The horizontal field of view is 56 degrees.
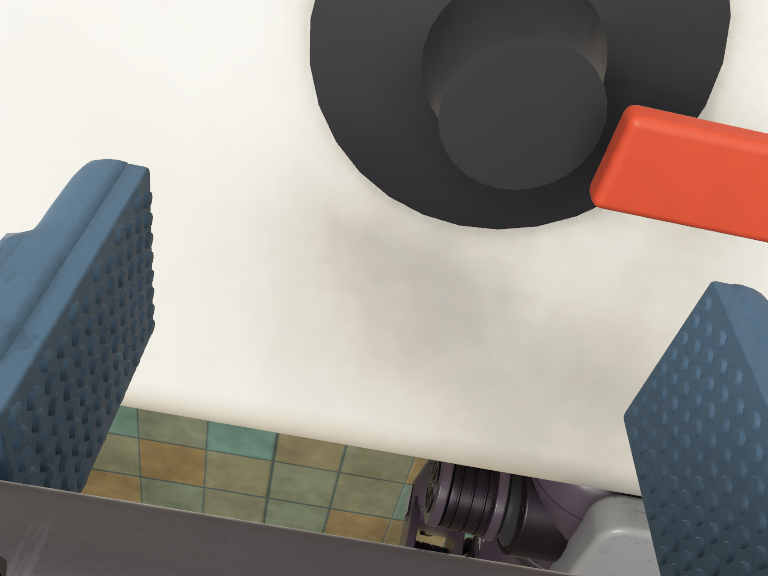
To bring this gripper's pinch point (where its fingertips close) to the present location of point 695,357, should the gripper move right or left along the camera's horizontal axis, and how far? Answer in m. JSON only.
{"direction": "right", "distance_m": 0.048}

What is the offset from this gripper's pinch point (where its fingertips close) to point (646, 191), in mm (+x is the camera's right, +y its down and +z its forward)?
(43, -21, 3)

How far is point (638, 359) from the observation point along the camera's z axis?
22.6 cm

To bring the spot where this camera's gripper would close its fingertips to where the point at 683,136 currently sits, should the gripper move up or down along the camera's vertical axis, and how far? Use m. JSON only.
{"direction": "up", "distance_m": 0.030}

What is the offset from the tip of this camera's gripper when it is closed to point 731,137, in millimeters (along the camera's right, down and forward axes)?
(56, -30, -4)

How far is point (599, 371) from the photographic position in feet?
0.76

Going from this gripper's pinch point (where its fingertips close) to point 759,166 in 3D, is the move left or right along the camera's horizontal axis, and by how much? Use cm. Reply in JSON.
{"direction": "right", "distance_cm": 6.2}

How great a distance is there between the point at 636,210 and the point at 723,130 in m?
0.02

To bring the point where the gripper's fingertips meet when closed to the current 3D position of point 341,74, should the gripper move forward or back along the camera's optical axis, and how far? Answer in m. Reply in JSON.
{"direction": "forward", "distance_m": 0.031}

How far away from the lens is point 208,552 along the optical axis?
6.2cm

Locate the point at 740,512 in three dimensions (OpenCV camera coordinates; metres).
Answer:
(0.051, 0.032, 0.102)

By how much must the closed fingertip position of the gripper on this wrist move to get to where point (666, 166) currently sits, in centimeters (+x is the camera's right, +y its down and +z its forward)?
(4.6, -2.5, -0.1)

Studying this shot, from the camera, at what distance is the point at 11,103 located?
0.18 m

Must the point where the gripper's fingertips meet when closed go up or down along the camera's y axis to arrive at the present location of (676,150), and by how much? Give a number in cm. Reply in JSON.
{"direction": "up", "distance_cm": 2.8}

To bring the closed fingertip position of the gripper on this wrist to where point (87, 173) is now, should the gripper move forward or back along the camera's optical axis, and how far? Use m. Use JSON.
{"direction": "back", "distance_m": 0.022}

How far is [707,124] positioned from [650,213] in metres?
0.02

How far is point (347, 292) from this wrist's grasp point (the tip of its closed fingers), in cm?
8.6

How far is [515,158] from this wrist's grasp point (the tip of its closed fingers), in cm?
3.8

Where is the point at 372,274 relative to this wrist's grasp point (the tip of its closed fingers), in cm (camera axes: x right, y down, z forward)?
(-0.9, -0.7, 7.9)

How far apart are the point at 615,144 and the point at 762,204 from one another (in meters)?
0.03
